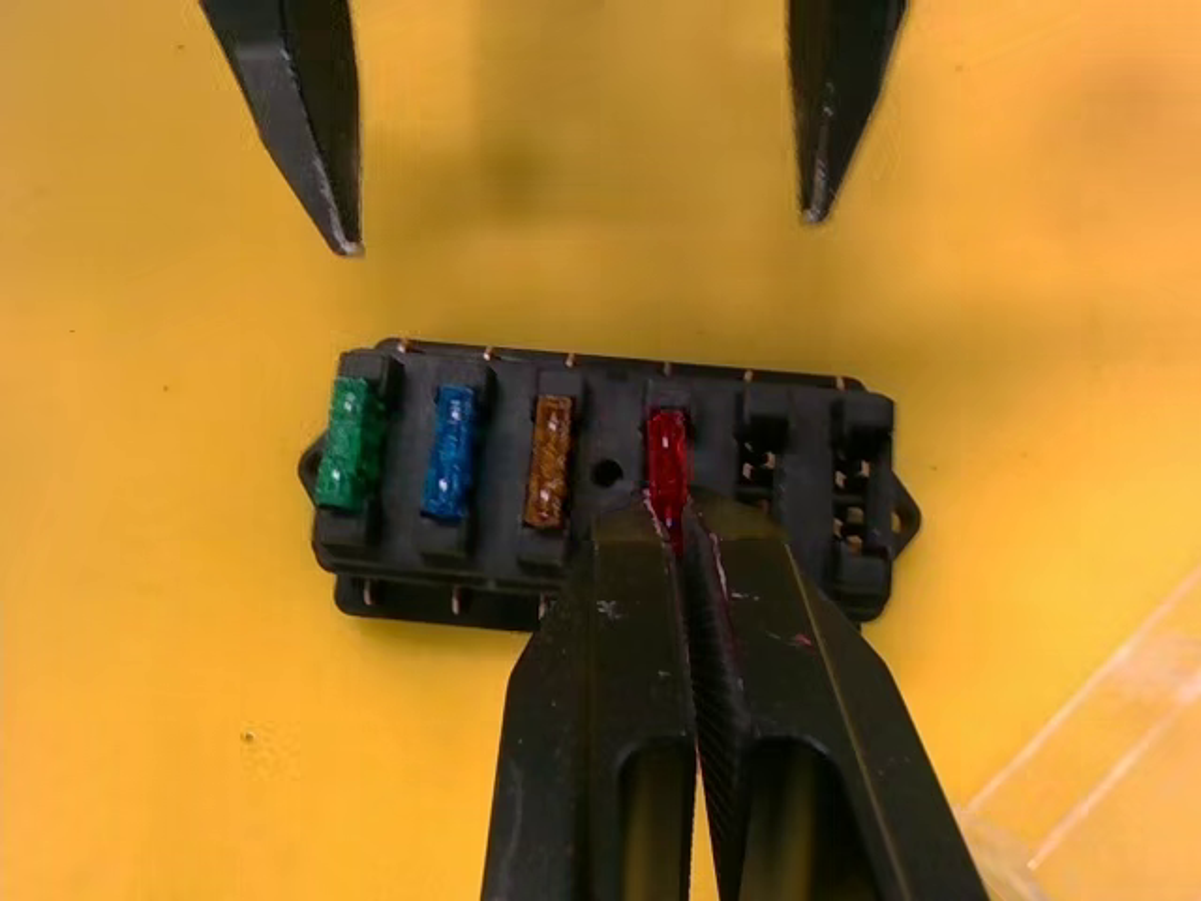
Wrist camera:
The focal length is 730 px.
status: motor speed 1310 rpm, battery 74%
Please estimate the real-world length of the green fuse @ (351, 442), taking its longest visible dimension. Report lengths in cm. 2.2
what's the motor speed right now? the motor speed is 1310 rpm.
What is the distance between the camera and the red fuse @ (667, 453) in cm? 11.2
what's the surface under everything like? it's a plain yellow-orange surface with a few small specks on it.
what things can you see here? there's a black fuse holder with a few coloured fuses in it, plus some dark gripper jaws.
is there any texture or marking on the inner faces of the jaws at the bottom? yeah, there are fine ridges along the inner face of one of the jaws.
